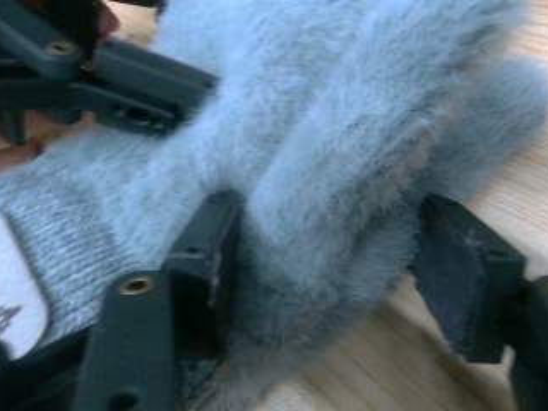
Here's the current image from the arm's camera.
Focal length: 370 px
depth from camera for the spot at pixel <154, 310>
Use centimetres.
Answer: 6.1 centimetres
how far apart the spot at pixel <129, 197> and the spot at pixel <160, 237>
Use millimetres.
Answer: 20 millimetres
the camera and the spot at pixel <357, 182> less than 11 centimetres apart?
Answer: yes
